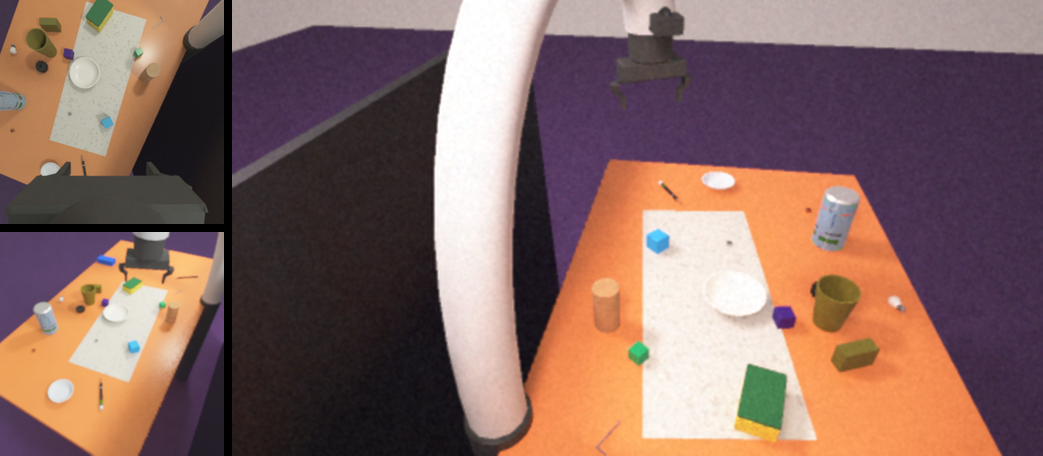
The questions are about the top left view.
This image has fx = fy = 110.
Measured from the camera, the can located at <12, 101> is 36.9 cm away.
The camera is separated from the point at <118, 17> by 41.0 cm.
From the can located at <12, 101> to the cube located at <138, 52> it is 46.6 cm.
From the pencil located at <83, 166> to the bowl located at <84, 73> it is 36.6 cm.
The vector from the cylinder located at <150, 72> to the block located at <107, 122> has a length of 21.8 cm.
